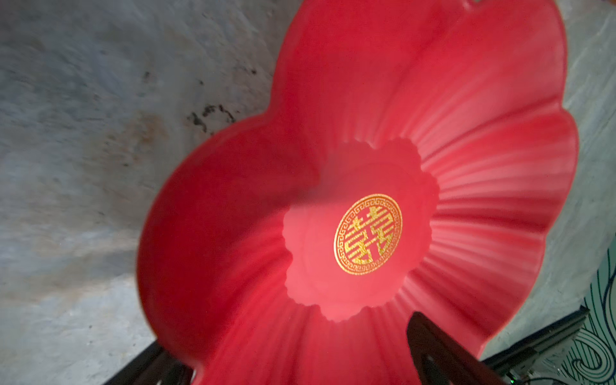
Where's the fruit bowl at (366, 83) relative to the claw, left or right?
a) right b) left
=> a)
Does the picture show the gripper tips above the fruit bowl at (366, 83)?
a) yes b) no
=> b)
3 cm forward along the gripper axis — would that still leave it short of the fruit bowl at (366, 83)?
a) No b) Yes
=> b)
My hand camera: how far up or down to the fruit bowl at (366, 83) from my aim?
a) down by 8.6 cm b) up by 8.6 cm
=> b)
